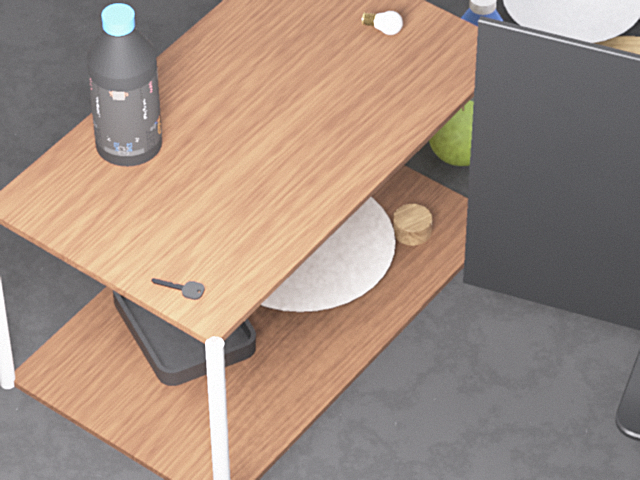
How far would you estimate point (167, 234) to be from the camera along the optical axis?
2366mm

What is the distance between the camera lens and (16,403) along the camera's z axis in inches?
101.10

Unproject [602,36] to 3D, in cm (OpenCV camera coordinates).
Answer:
(33.7, -24.3, 292.8)

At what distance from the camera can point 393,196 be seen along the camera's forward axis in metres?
2.76

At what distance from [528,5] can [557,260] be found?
56.5 cm

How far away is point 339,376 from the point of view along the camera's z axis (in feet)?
8.47

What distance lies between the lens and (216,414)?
7.662 ft

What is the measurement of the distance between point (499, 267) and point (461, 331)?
121mm

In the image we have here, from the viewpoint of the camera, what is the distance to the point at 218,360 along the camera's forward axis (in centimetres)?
227.8

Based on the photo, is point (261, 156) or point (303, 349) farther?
point (303, 349)

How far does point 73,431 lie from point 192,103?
0.36 metres

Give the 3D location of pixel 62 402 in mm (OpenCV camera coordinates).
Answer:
(-268, 169, 2558)

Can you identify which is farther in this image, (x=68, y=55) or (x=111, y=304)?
(x=68, y=55)

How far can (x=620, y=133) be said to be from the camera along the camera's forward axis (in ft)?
7.69

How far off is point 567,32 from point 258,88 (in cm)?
57.2

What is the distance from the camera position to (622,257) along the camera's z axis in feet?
8.08

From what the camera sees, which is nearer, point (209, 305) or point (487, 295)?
point (209, 305)

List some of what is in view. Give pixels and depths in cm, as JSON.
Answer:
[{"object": "cylinder", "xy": [412, 224], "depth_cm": 269.7}, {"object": "bottle", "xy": [124, 91], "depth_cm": 235.4}]
